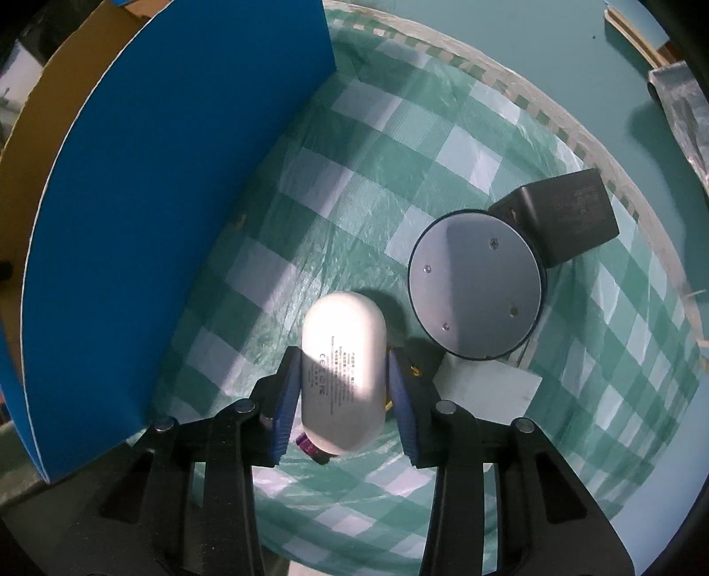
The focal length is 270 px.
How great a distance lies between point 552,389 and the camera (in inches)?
4.89

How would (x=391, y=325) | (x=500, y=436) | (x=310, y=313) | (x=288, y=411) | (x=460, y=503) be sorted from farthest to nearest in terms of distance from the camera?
1. (x=391, y=325)
2. (x=310, y=313)
3. (x=288, y=411)
4. (x=500, y=436)
5. (x=460, y=503)

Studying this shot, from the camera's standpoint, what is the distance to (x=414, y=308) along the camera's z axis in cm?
11.5

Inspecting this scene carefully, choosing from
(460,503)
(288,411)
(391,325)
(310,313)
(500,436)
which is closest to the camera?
(460,503)

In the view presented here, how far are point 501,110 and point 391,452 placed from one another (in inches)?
8.64

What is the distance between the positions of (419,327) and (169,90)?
0.149 m

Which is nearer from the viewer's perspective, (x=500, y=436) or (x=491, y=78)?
(x=500, y=436)

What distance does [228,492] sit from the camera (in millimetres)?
42

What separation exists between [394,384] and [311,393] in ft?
0.110

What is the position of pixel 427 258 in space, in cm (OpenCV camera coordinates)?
(3.4, -1.1, 10.6)

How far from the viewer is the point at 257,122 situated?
0.114m

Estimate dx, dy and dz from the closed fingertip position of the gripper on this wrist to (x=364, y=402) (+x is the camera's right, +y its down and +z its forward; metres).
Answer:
(0.007, 0.008, -0.031)

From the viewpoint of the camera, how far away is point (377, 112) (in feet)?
0.440

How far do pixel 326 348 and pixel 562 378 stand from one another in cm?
14.9

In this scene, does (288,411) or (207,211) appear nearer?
(288,411)

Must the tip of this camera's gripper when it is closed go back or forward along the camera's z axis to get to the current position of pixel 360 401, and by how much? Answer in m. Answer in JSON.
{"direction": "back", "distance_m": 0.031}

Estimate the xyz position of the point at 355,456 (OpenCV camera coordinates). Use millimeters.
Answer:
(7, 100, 139)

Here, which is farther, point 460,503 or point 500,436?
point 500,436

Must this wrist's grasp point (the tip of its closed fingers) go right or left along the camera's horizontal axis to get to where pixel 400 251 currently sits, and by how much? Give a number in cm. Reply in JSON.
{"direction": "right", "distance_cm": 2.8}

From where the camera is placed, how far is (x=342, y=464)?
139mm

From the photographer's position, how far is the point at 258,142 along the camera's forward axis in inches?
4.95

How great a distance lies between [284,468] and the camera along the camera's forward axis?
14.3cm

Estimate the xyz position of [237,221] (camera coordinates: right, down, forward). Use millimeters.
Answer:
(-60, -37, 144)

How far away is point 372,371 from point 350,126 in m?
0.128

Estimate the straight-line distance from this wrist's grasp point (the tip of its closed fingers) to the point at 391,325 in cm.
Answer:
2.9

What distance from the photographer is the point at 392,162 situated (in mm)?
134

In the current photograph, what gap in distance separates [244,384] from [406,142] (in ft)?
0.541
